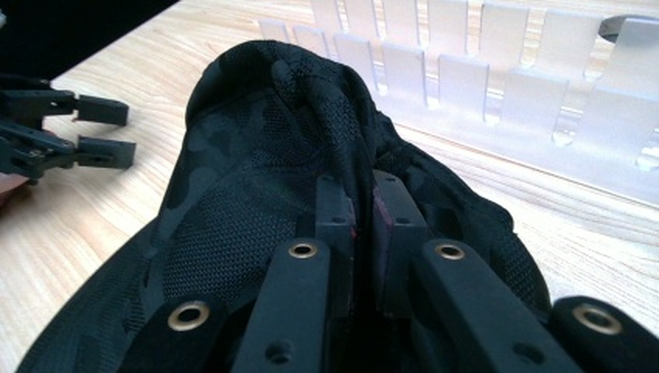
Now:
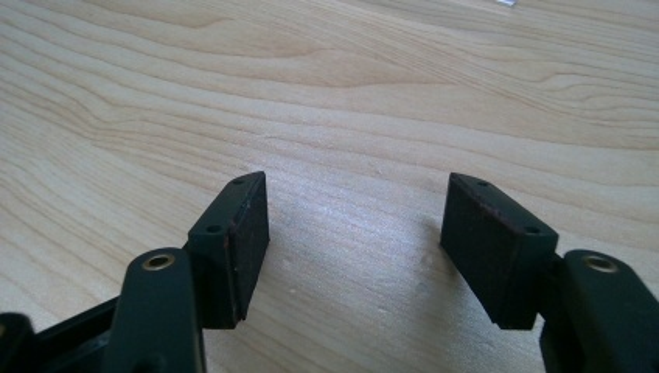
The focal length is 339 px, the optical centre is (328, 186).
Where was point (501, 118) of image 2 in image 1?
out of view
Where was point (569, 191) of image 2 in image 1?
out of view
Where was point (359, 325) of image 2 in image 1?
out of view
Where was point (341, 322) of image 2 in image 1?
out of view
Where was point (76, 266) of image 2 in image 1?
out of view
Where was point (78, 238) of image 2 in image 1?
out of view
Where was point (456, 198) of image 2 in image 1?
on the gripper
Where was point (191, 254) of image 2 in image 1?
on the gripper
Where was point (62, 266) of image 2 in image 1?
out of view
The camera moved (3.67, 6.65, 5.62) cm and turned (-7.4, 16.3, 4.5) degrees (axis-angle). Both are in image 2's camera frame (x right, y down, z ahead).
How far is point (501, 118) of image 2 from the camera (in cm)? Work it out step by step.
In image 1: out of view, so can't triangulate
Depth by eye ≈ 13.1 cm
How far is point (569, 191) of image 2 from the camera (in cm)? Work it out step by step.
In image 1: out of view, so can't triangulate
Depth by eye ≈ 11.5 cm
